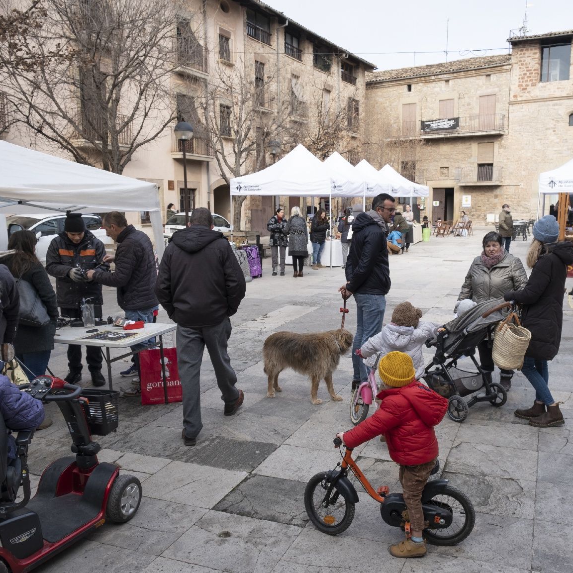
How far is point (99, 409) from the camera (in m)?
3.279
